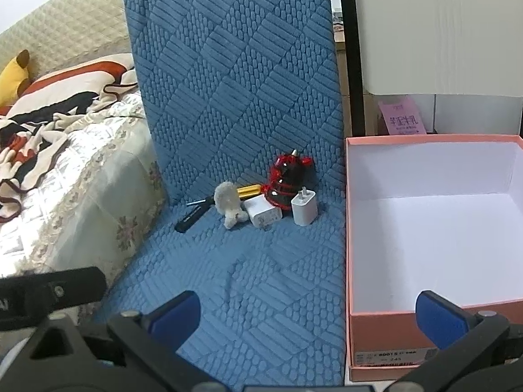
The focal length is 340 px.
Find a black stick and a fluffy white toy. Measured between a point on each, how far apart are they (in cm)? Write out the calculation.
Black stick: pixel (190, 220), depth ≈ 53.7 cm
Fluffy white toy: pixel (227, 202), depth ≈ 49.9 cm
Offset across the image ≈ 7.9 cm
Depth offset = 53.7 − 49.9 = 3.8 cm
Straight-line distance = √(offset across the image² + depth offset²) = √(7.9² + 3.8²) = 8.8 cm
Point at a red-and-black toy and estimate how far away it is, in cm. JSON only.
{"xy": [287, 178], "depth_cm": 51.3}
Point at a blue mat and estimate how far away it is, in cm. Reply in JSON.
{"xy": [267, 277], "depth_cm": 43.7}
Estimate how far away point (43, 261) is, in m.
0.318
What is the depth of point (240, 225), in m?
0.523
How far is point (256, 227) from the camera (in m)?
0.513
